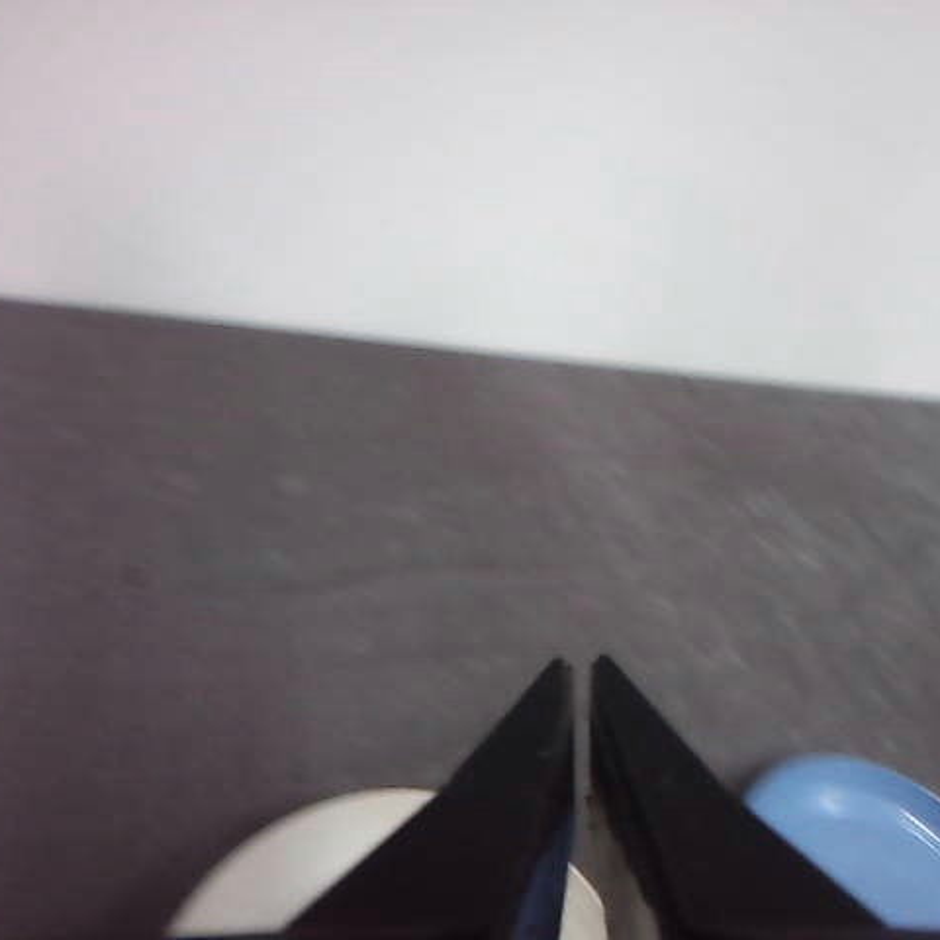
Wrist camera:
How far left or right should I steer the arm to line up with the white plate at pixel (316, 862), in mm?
left 121 millimetres
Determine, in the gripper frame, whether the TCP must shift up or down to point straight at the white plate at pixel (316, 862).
down
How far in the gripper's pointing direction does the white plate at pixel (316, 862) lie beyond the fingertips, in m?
0.210 metres
